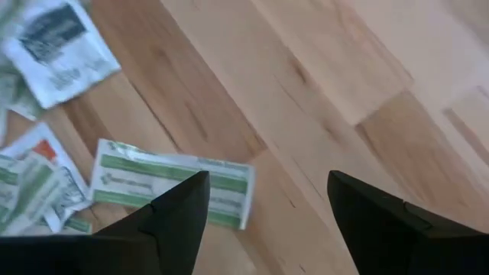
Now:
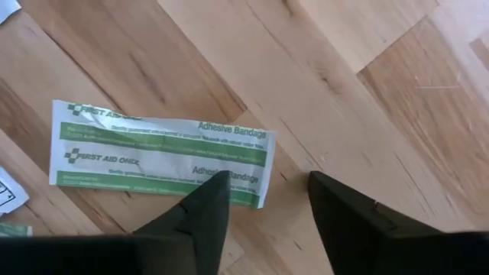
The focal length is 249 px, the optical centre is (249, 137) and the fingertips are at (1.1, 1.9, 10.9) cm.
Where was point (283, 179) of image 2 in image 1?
[292, 207]
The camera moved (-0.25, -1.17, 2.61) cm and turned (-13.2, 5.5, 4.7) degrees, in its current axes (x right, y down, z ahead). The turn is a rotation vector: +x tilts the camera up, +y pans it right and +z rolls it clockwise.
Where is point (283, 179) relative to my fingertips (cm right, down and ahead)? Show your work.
Match in image 1: (292, 207)
Lens distortion: small
Without the rotation = (292, 207) rotated by (13.2, -5.5, -4.7) degrees = (270, 145)
Shift in y = 145 - 179 = -34 px
Pixels from centre = 145 - 137 = 8 px
Depth = (focal length · move down - pixels from centre · move ahead) / shift = (249 · (-1.17) - 8 · 2.61) / (-34) = (-291.33 - 20.88) / (-34) = -312.21 / (-34) = 9.2 cm
Right of the camera = (x - centre x) · depth / focal length = (283 - 249) · 9.2 / 249 = 1.3 cm
Down from the camera = (y - centre y) · depth / focal length = (179 - 137) · 9.2 / 249 = 1.6 cm
Offset = (right, down, depth) - fingertips = (1.3, 1.6, 9.2) - (1.1, 1.9, 10.9) = (0.2, -0.3, -1.7) cm
Between the fingers? yes
